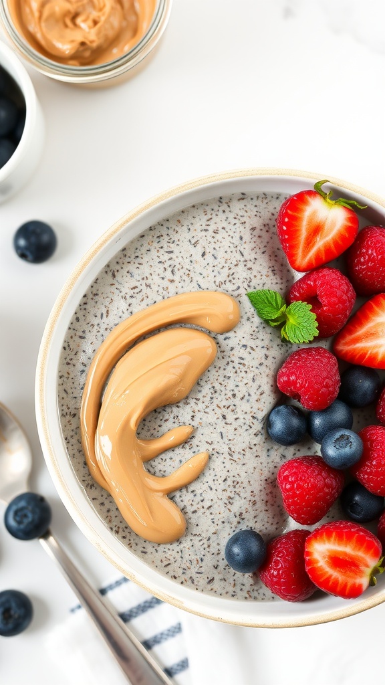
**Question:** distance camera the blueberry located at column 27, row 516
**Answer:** Roughly 32.7 cm.

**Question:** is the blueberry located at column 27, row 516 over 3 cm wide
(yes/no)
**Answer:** No

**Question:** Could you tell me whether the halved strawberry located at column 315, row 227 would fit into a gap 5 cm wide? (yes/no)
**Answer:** Yes

